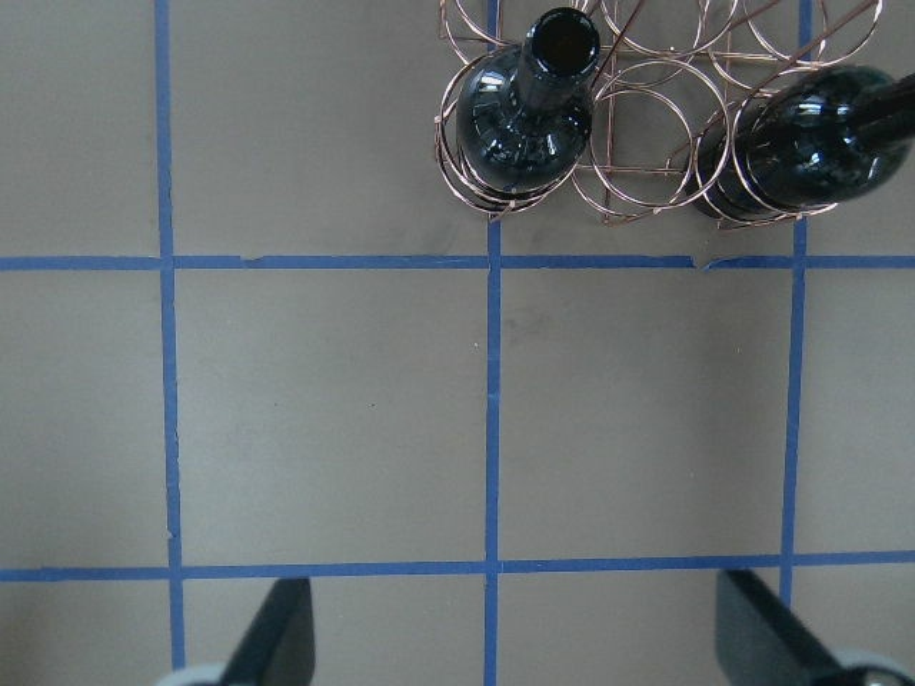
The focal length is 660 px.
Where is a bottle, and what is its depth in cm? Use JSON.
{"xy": [525, 103], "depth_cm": 29.2}
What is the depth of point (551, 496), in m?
0.516
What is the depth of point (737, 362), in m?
0.515
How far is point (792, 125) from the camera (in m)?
0.350
